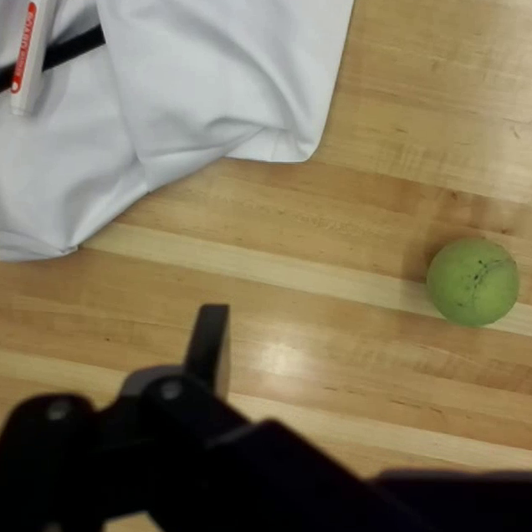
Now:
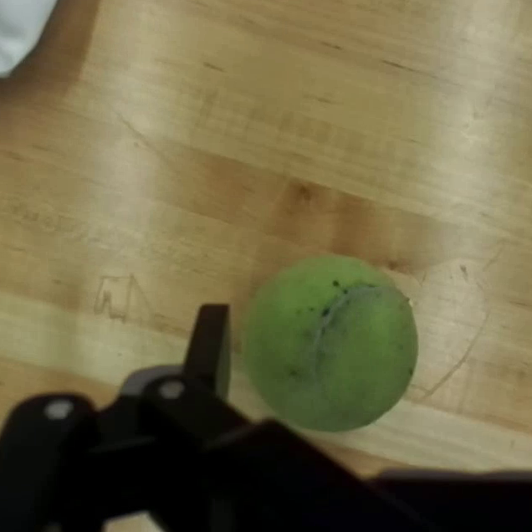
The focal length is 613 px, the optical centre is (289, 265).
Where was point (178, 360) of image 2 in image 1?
[385, 287]
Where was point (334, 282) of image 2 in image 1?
[479, 261]
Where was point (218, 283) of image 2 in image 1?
[407, 247]
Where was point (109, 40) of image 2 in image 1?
[343, 121]
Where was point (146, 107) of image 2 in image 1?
[365, 156]
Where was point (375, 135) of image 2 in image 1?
[495, 160]
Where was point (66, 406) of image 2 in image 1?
on the gripper
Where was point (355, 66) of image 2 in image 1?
[484, 122]
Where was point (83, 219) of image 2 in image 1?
[332, 219]
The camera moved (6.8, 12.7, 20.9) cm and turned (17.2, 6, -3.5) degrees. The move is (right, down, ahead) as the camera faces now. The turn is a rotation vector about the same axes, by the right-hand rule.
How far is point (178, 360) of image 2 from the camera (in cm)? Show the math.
In image 1: (385, 287)
Lens distortion: small
With the camera's turn undone = (385, 287) rotated by (-17.2, -6, 3.5) degrees = (316, 482)
Disparity in x = 316 − 178 = 138 px
Pixels from centre = 316 − 289 = 27 px
Depth = (focal length × move right − pixels from centre × move ahead) ÷ disparity = (613 × 6.8 − 27 × 20.9) ÷ 138 = (4168.4 − 564.3) ÷ 138 = 3604.1 ÷ 138 = 26.1 cm
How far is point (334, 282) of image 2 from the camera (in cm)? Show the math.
In image 1: (479, 261)
Lens distortion: small
With the camera's turn undone = (479, 261) rotated by (-17.2, -6, 3.5) degrees = (411, 458)
Disparity in y = 458 − 282 = 176 px
Pixels from centre = 458 − 265 = 193 px
Depth = (focal length × move down − pixels from centre × move ahead) ÷ disparity = (613 × 12.7 − 193 × 20.9) ÷ 176 = (7785.1 − 4033.7) ÷ 176 = 3751.4 ÷ 176 = 21.3 cm
